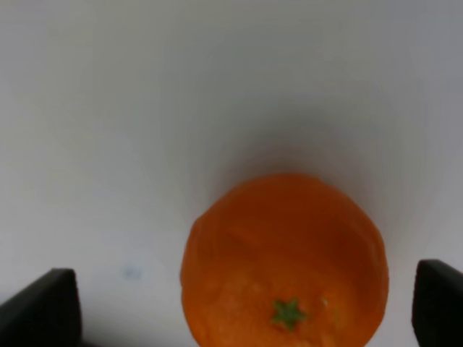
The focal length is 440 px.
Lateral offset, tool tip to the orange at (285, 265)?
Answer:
1.4 cm to the right
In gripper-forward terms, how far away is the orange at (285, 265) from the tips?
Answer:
~1.8 cm
